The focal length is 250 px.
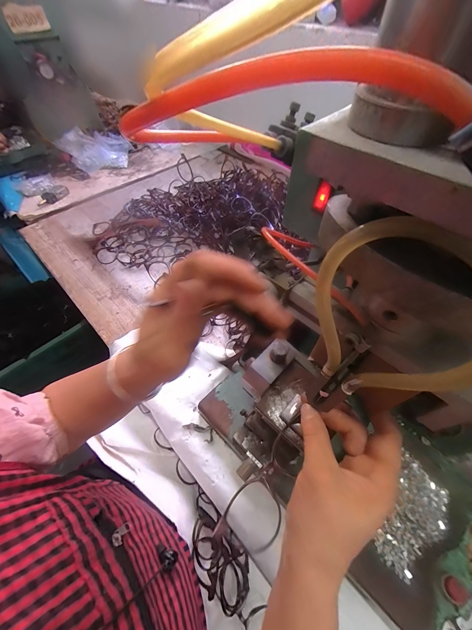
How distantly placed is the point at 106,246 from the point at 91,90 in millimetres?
634

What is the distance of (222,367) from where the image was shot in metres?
0.485

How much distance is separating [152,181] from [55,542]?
3.016 ft

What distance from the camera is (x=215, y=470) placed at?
0.394m

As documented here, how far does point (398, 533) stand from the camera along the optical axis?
1.042ft

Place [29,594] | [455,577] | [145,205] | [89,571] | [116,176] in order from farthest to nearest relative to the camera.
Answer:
1. [116,176]
2. [145,205]
3. [455,577]
4. [89,571]
5. [29,594]

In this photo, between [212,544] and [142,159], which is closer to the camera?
[212,544]

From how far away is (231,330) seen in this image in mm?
527

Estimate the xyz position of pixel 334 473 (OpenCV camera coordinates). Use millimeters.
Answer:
(75, 120, 190)

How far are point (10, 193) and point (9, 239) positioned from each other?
198mm

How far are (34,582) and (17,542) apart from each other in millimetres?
34

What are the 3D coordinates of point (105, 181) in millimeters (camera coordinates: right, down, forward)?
(-428, -437, 821)

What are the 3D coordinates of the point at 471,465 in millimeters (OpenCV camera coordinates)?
(387, 248, 412)

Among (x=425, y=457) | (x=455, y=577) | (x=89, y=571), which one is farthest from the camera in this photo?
(x=425, y=457)

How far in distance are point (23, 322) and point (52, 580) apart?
107.8 cm

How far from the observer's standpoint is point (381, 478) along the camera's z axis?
189 millimetres

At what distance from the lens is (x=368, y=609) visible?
1.053 ft

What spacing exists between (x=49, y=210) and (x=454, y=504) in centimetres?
110.0

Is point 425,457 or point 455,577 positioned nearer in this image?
point 455,577

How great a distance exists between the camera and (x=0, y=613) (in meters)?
0.151

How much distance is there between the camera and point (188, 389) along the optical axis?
0.463 metres

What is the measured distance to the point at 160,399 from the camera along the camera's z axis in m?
0.448

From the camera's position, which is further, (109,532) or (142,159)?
(142,159)
